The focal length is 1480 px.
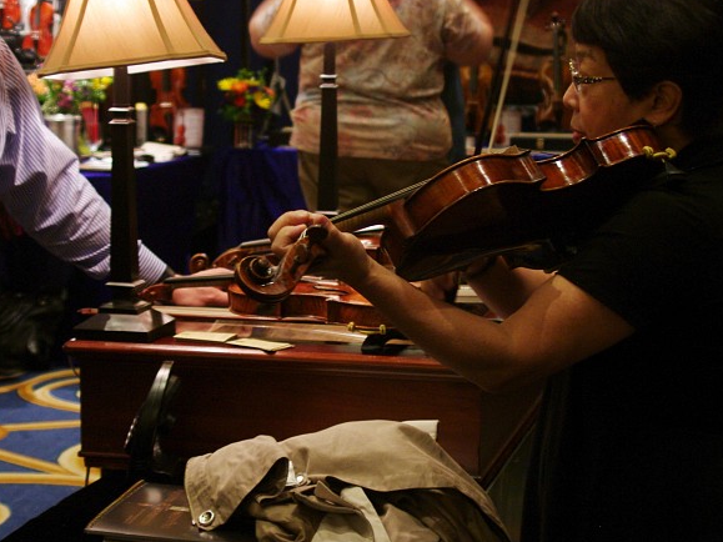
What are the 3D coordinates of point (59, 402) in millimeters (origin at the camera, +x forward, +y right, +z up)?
(5444, -1116, -486)

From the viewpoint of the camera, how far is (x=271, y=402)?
2.23 m

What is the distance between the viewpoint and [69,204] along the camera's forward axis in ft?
9.01

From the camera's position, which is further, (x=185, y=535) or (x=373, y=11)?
(x=373, y=11)

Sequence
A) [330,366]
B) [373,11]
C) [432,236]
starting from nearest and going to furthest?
1. [432,236]
2. [330,366]
3. [373,11]

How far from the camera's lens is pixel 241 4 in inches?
319

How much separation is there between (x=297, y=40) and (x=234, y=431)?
1162mm

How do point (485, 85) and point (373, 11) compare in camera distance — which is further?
point (485, 85)

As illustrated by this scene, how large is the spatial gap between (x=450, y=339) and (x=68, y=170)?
1.28 metres

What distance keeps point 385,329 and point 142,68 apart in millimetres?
690

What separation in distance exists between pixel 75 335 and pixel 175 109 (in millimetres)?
5266

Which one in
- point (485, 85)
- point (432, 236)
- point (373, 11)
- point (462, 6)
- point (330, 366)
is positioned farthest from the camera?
point (485, 85)

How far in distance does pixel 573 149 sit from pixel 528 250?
14cm

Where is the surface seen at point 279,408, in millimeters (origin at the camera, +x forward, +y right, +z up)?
(2226, -124, -208)

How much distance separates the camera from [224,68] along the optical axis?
27.4ft

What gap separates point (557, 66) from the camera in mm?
5254

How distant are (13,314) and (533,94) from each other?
9.37ft

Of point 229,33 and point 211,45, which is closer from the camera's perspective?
point 211,45

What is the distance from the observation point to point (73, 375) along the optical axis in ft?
19.5

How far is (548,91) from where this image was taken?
6685 mm

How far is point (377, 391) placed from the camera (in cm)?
221

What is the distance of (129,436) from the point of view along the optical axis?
213 centimetres

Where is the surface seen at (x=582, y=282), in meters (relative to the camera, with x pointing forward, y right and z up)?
(1.66, 0.25, -0.01)
